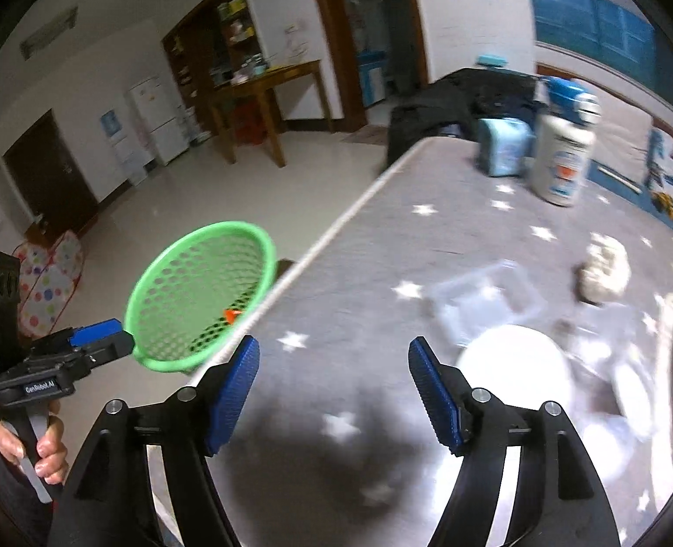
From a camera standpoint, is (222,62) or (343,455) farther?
(222,62)

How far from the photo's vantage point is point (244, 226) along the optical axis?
0.407m

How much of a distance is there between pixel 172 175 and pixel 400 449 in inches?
141.72

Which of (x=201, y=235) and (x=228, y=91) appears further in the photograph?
(x=228, y=91)

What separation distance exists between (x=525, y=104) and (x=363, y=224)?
1371mm

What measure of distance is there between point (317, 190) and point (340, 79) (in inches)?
46.98

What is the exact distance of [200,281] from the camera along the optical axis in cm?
47.5

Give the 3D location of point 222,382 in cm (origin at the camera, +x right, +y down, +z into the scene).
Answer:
(-3.8, 3.7, 7.9)

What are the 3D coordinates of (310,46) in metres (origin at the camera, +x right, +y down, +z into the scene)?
(-0.228, -2.005, 1.736)

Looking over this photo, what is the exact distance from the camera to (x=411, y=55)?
106.53 inches

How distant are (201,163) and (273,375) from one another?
10.681ft

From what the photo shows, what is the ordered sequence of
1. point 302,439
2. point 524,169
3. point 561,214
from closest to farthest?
point 302,439 < point 561,214 < point 524,169

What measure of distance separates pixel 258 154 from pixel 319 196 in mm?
1222

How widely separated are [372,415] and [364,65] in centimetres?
326.8

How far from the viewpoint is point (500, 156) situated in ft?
1.005

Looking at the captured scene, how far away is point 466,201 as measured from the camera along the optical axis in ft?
1.016

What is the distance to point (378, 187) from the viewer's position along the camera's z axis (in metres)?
0.363

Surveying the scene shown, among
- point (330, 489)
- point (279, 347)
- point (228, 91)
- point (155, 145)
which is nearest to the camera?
point (330, 489)

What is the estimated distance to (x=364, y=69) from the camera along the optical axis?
2381 millimetres

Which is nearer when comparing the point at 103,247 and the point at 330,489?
the point at 330,489

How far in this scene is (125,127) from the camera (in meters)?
2.654

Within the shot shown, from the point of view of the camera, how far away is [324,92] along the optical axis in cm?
207.9

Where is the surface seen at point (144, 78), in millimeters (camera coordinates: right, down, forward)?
(-2726, -2772, 2298)
